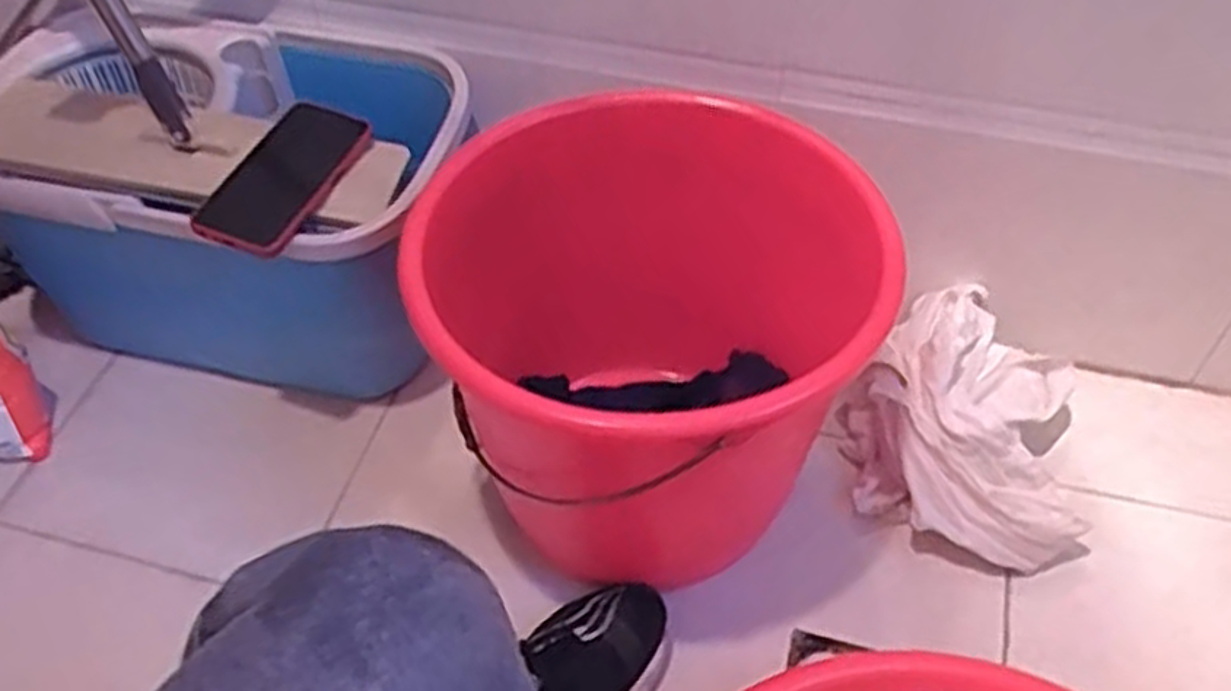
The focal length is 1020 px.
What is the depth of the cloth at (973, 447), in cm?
94.1
